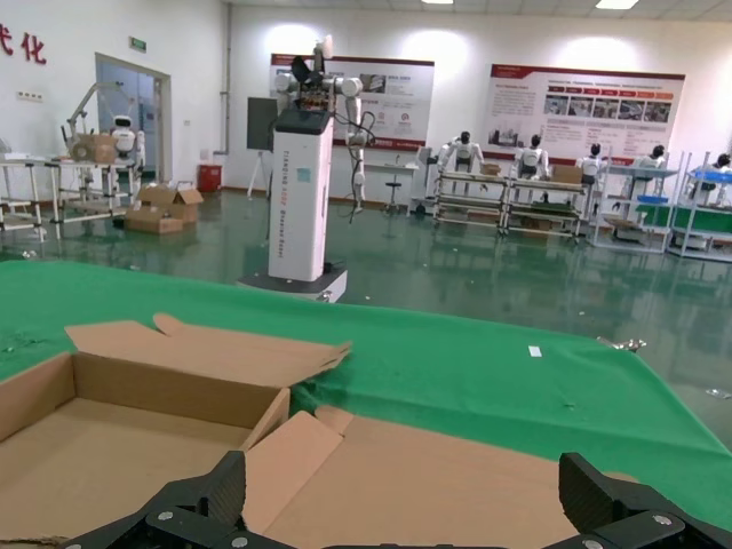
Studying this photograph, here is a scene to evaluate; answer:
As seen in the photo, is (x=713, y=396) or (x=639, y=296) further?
(x=639, y=296)

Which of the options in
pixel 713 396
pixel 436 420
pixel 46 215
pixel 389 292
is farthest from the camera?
pixel 46 215

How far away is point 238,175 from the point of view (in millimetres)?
7036

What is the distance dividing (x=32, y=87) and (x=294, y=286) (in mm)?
4138

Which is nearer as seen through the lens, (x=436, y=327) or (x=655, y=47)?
(x=436, y=327)

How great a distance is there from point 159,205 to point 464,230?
368.6 centimetres

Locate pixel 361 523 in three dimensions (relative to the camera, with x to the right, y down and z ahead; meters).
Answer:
(-0.005, 0.190, 0.344)

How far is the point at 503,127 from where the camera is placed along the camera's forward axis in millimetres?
6207

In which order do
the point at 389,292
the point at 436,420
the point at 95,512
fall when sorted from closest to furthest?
the point at 95,512
the point at 436,420
the point at 389,292

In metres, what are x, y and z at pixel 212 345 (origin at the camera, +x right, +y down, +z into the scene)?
(-0.218, 0.096, 0.625)

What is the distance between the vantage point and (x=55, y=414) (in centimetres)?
45.9

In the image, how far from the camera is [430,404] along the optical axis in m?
0.535

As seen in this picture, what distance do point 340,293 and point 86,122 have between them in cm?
417.0

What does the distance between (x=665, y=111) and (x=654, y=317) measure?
388.7 centimetres

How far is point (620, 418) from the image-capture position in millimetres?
535

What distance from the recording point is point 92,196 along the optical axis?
4.925 metres

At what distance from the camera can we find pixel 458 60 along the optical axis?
6.114 m

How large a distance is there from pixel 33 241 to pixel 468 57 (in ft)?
18.177

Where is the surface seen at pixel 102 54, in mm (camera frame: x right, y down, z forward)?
(-3109, -2606, 5175)

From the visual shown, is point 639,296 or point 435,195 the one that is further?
point 435,195

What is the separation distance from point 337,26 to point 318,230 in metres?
4.902

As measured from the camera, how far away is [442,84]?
622.5 cm

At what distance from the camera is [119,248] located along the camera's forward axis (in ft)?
13.127
